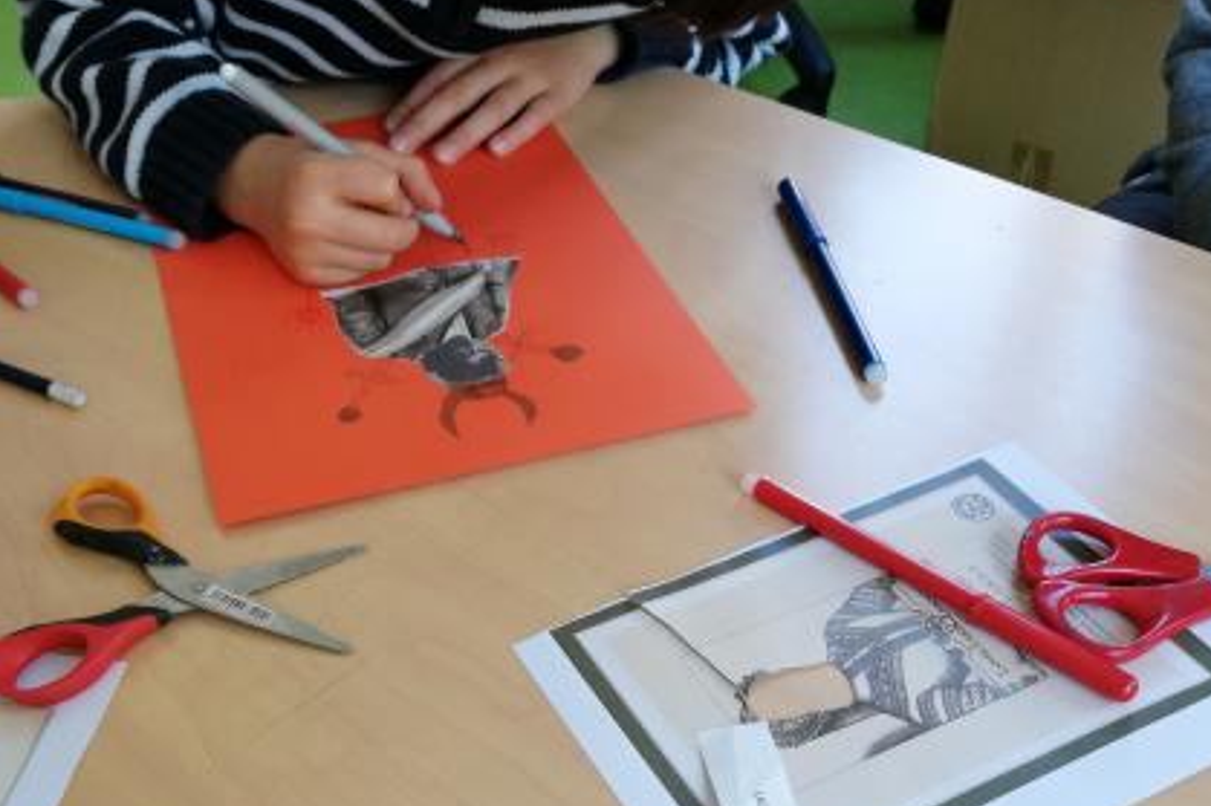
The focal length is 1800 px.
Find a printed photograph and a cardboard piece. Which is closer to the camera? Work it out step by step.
Printed photograph: at (865, 674), depth ≈ 63.4 cm
Cardboard piece: at (440, 348), depth ≈ 76.5 cm
Depths: 63.4 < 76.5
Closer: printed photograph
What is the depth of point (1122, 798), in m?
0.59
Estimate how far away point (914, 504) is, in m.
0.69
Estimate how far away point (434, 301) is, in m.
0.79
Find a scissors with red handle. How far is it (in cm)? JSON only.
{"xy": [145, 611], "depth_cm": 65.3}
